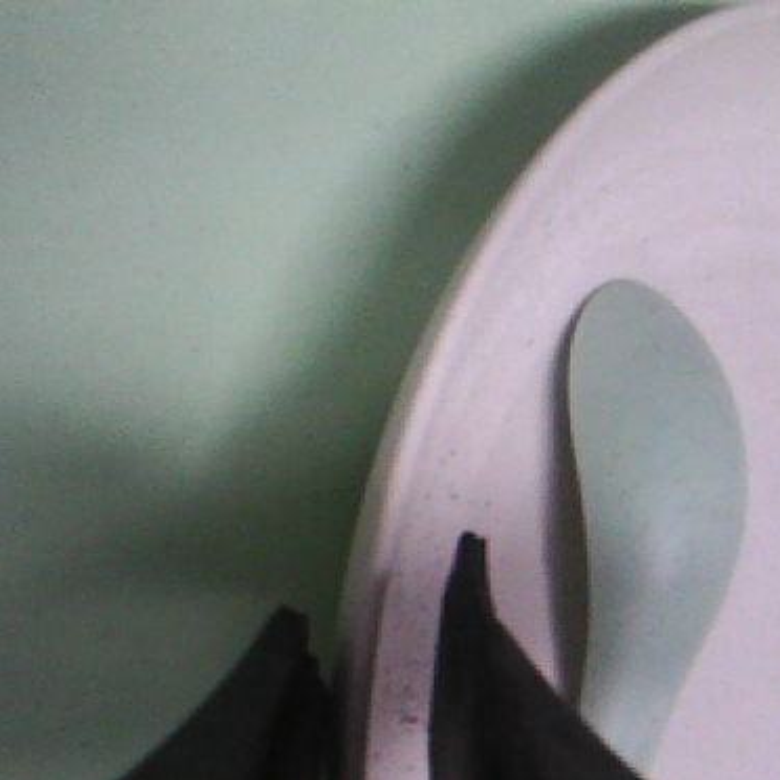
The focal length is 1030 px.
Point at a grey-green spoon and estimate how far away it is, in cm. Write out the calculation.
Position in the image: (659, 449)
Edges: (651, 290), (669, 716)
Apparent span = sqrt((669 - 651)^2 + (716 - 290)^2) = 426 px
Actual span ≈ 7.2 cm
Depth = focal length * actual span / apparent span = 1030 * 7.2 / 426 = 17.4 cm
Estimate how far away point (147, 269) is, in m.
0.135
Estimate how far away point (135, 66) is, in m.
0.134
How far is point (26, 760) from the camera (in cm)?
12.7
